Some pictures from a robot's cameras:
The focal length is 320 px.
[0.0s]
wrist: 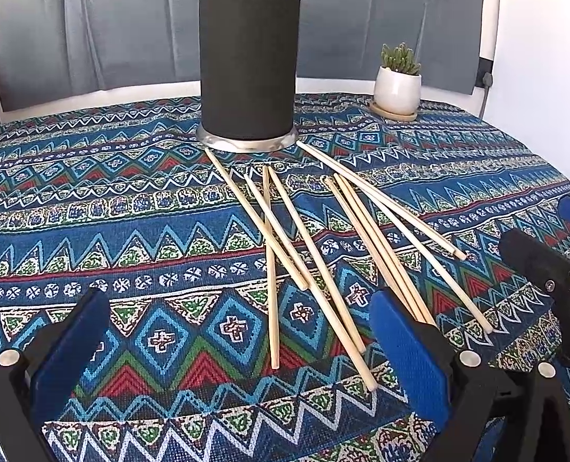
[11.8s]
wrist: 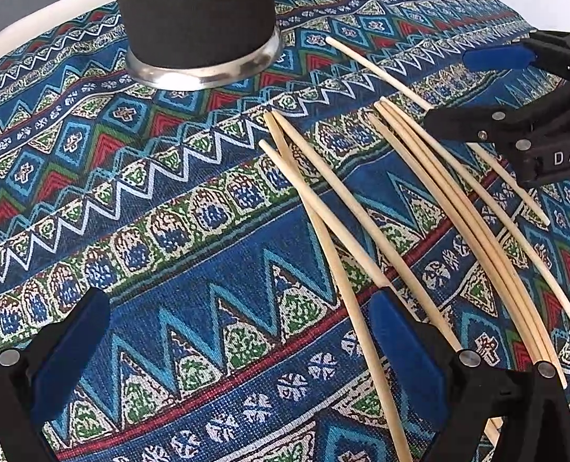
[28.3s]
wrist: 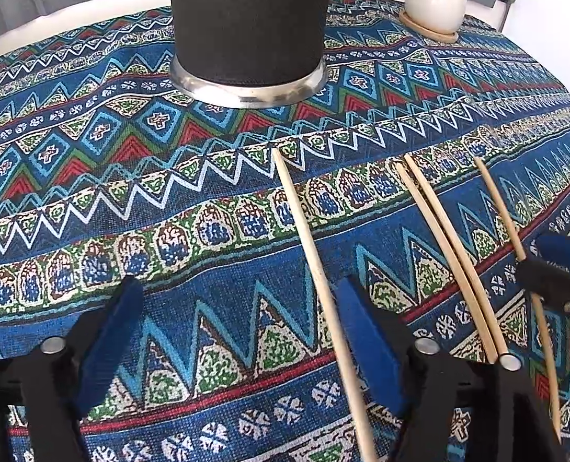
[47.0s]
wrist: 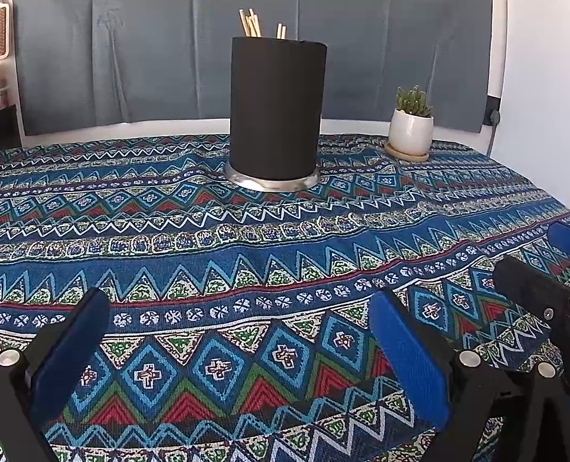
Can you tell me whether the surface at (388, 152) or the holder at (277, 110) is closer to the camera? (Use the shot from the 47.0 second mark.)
holder at (277, 110)

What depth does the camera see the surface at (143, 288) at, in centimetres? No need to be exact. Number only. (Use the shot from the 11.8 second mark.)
12

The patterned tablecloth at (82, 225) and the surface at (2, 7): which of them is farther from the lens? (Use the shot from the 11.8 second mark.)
surface at (2, 7)

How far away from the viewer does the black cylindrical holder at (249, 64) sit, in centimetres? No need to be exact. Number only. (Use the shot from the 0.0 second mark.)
27

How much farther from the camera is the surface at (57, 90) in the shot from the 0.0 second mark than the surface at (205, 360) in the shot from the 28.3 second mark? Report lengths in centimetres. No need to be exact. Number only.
35

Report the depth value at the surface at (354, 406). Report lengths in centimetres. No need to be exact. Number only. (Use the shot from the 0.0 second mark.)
13

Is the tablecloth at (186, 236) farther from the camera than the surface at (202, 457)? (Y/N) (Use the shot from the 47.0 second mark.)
Y

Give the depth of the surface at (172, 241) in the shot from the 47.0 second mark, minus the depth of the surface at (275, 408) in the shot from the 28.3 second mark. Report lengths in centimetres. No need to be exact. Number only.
14

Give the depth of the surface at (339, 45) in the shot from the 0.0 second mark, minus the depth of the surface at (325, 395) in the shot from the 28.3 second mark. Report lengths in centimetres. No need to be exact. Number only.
47

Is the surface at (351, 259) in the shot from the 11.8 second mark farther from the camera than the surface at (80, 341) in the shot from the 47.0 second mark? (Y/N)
Y

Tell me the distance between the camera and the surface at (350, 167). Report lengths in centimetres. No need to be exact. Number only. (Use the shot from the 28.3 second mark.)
17

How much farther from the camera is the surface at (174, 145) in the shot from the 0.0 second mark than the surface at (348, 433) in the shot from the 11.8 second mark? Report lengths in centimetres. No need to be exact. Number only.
21

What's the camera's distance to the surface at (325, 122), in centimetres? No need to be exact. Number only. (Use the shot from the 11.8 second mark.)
17

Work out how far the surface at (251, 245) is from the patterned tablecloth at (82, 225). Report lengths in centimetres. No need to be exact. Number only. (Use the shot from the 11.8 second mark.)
8

